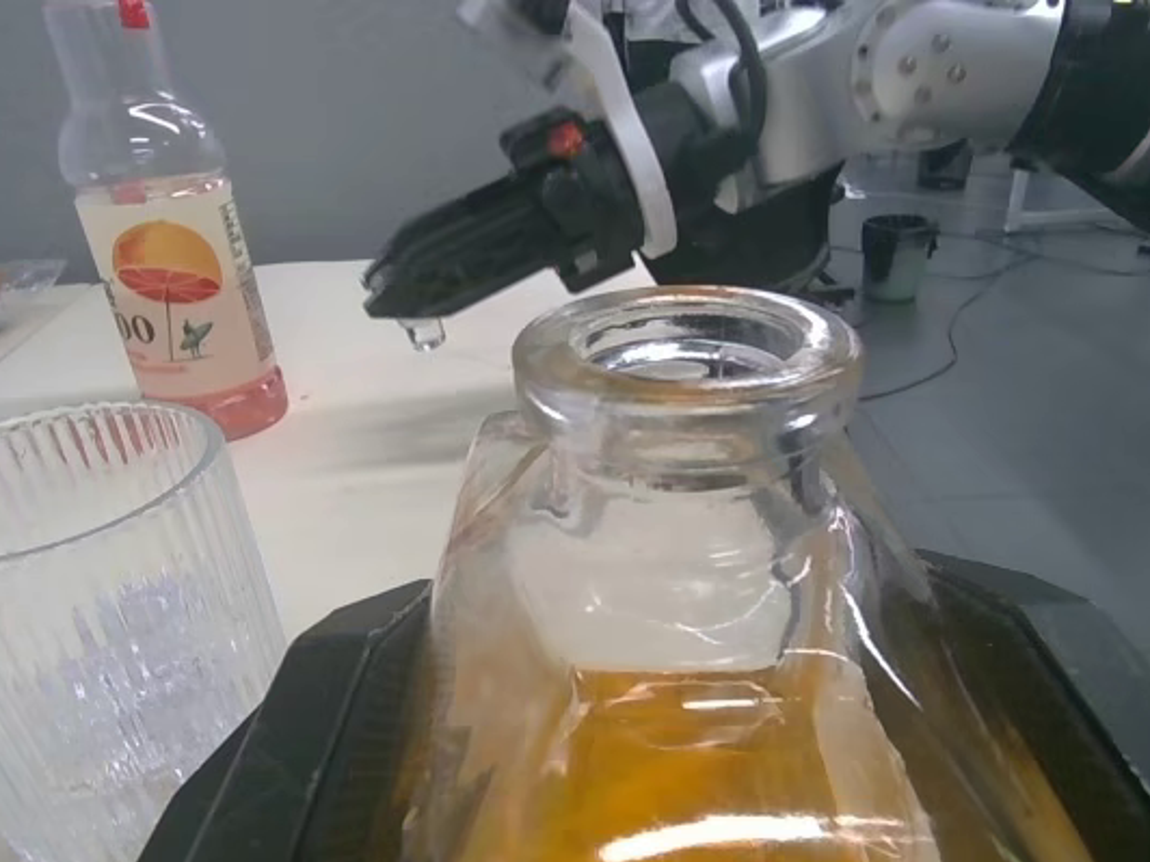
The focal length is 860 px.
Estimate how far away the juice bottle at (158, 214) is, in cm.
34.1
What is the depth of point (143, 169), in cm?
33.1
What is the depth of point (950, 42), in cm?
28.4
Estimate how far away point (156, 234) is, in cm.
33.9
